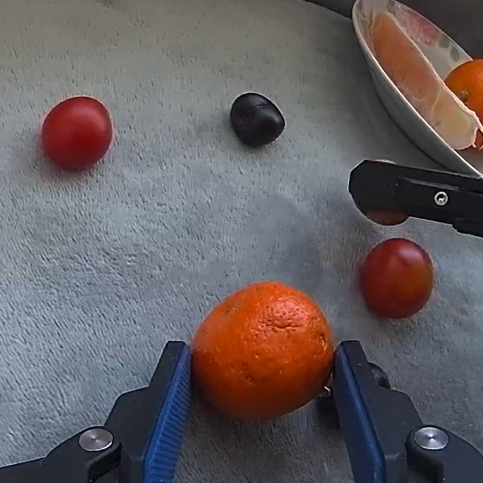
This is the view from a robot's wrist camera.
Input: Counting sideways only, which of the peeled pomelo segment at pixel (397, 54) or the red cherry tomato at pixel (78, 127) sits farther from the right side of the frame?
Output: The red cherry tomato.
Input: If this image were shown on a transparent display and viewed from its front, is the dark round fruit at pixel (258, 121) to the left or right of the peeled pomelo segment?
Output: Left.
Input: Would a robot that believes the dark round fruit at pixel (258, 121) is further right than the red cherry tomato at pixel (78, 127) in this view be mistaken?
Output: No.
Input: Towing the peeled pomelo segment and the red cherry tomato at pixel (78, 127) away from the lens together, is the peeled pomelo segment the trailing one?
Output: No.
